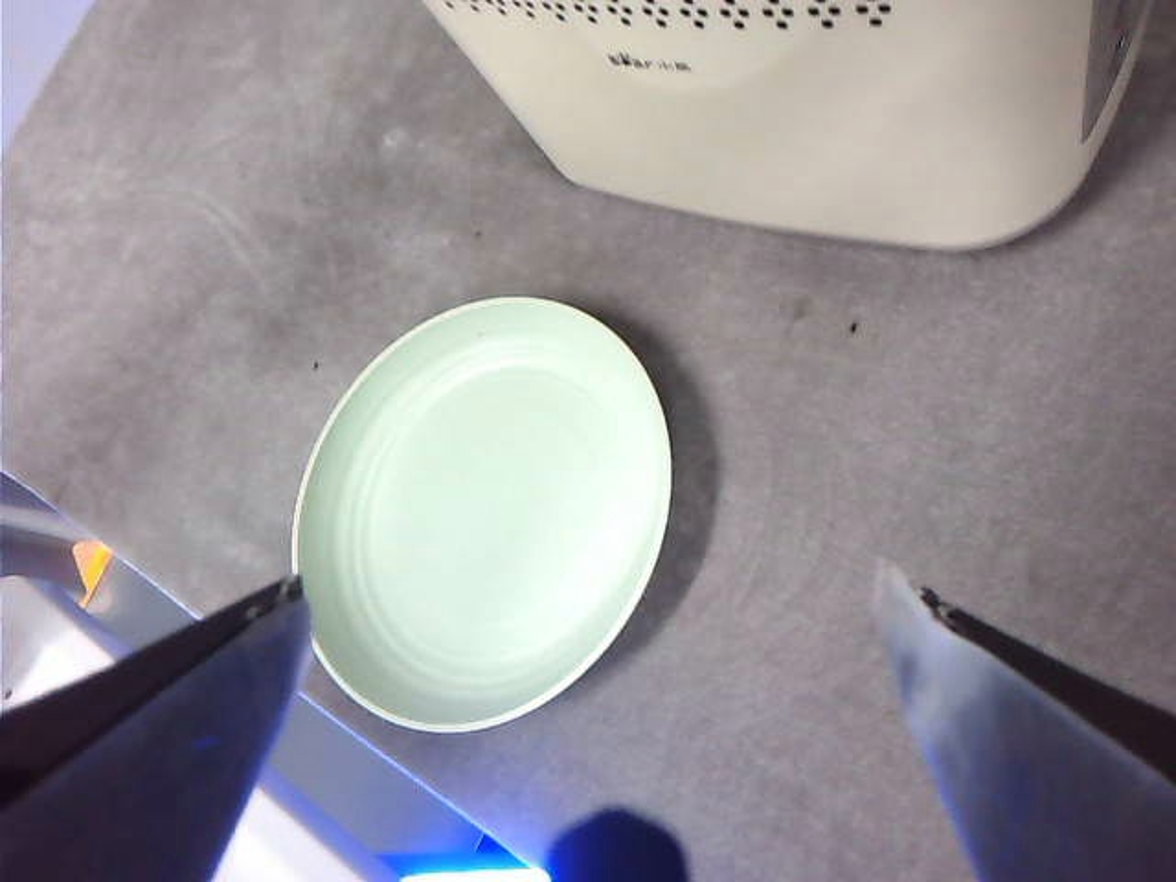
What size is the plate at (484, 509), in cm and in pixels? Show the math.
Real size ≈ 19.7 cm
Edge pixels: (380, 715), (582, 312)
Size in the image = √((582 - 380)² + (715 - 312)²) = 451 px
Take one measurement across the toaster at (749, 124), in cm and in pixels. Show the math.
Real size ≈ 23.0 cm
Edge pixels: (524, 124), (1108, 124)
Size in the image = 1108 - 524 = 584 px
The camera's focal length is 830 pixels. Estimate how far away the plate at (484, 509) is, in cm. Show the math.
Depth = focal length · real size / size in the image = 830 · 19.7 / 451 = 36.3 cm
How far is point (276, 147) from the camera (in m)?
0.557
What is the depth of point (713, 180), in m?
0.340
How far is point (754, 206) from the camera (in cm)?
34.7
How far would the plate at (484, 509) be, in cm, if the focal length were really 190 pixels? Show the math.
Depth = focal length · real size / size in the image = 190 · 19.7 / 451 = 8.3 cm
